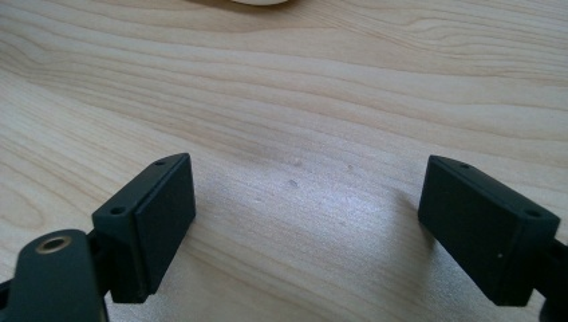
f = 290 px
Is pixel x=482, y=227 more remote from the camera than pixel x=312, y=219?

nope

is pixel x=311, y=164 behind pixel x=212, y=63 depth-wise

nope

Under 2 inches from the camera, pixel x=410, y=207?

nope

what depth is pixel x=342, y=242 at

3.7 inches

Looking at this photo, what's the depth of pixel x=119, y=227?

2.3 inches

Find the real distance, not the image one, between pixel x=342, y=242 and pixel x=312, y=219.

0.5 inches

Q: distance between pixel x=119, y=227 and pixel x=410, y=207?

3.4 inches

